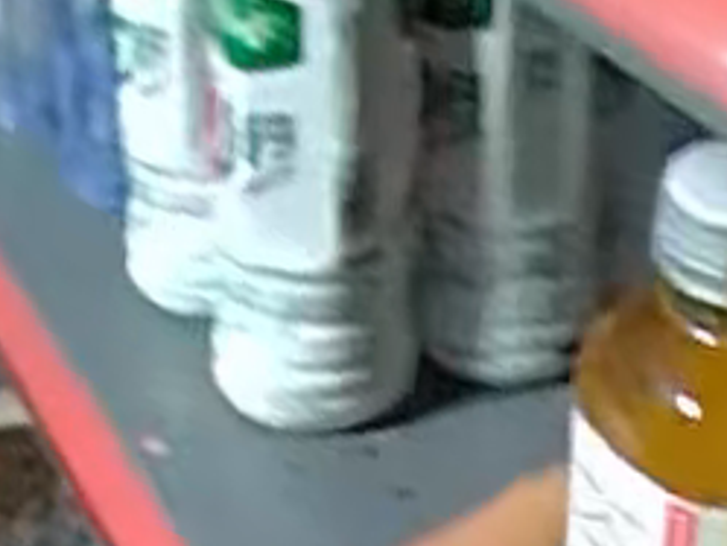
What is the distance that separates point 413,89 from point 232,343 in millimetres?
99

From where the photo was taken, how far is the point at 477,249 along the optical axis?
0.655 metres

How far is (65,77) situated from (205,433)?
0.627 ft

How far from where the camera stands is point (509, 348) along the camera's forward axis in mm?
660

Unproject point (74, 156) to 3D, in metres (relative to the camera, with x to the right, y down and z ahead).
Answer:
(-0.114, -0.046, 0.812)

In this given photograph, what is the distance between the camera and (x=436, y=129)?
640mm

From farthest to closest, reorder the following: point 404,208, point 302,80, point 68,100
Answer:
point 68,100, point 404,208, point 302,80

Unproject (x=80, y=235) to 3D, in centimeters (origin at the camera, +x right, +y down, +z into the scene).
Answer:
(-11.2, -1.5, 81.3)

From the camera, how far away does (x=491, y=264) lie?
656 mm

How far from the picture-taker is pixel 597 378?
43.9cm

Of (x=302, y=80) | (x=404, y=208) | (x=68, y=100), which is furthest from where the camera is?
(x=68, y=100)

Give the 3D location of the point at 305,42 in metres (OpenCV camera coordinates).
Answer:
(-0.017, -0.067, 0.591)

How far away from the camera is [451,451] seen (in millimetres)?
641

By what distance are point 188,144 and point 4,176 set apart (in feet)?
0.672

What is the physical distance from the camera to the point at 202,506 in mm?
650

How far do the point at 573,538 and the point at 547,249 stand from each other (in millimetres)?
222

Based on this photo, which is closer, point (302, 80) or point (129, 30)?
point (302, 80)

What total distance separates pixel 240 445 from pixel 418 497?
0.209 ft

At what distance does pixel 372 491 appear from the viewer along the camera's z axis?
24.66 inches

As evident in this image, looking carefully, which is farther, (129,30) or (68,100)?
(68,100)

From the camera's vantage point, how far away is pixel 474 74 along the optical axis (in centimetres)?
62.1
